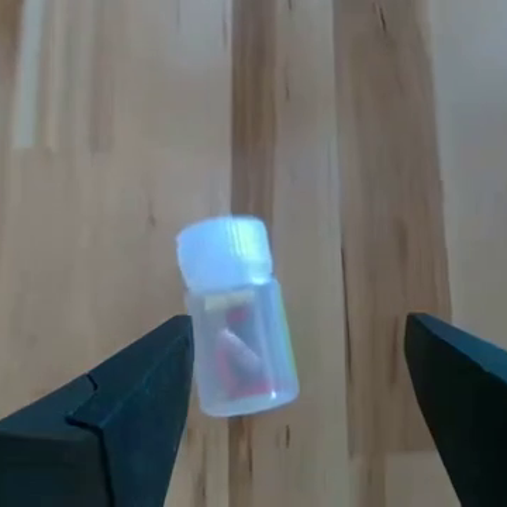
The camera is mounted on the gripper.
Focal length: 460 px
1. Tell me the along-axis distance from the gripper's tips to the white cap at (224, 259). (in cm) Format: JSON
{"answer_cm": 4.2}
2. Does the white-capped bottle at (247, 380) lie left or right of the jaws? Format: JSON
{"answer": "left"}
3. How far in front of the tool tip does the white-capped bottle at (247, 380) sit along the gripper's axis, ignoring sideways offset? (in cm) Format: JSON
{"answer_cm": 2.8}
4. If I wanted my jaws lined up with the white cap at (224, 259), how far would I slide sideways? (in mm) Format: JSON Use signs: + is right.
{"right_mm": -23}
